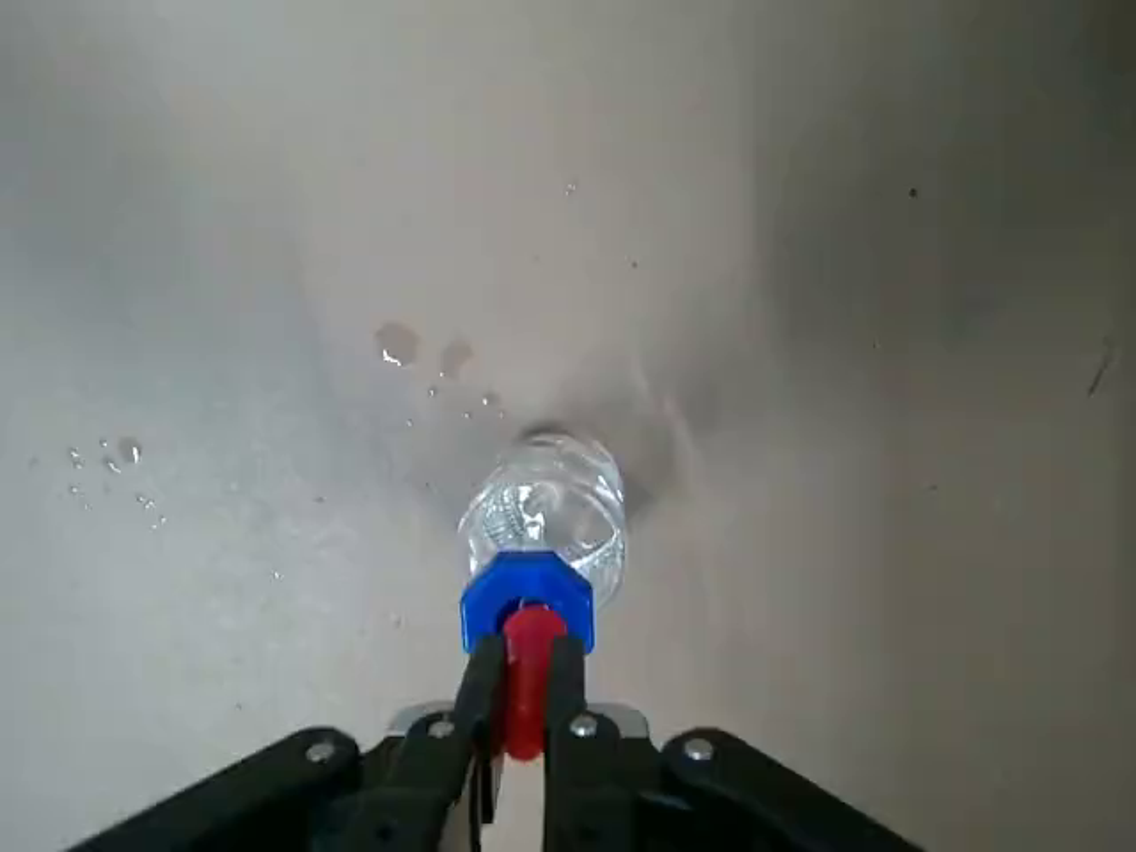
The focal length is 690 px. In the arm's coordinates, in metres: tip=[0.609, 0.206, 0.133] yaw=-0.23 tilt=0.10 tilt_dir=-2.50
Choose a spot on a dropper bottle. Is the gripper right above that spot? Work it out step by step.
Dropper bottle: pixel (544, 510)
Where the gripper would land: (570, 503)
Gap right in the image ≈ -0.003 m
Gap up in the image ≈ 0.019 m
Image right, in the arm's axes = (cos(yaw), sin(yaw)) = (cos(-0.23), sin(-0.23)) = (0.974, -0.228)
Image up, in the arm's axes = (-sin(yaw), cos(yaw)) = (0.228, 0.974)
Move = gap right * image right + gap up * image up = -0.003 * (0.974, -0.228) + 0.019 * (0.228, 0.974) = (0.001, 0.019) m
Target = tip + move = (0.609, 0.206) + (0.001, 0.019) = (0.610, 0.225) m
Distance to move = sqrt(0.001^2 + 0.019^2) = 0.019 m
Lined up (within 0.02 m)? 0.019 < 0.02, so yes
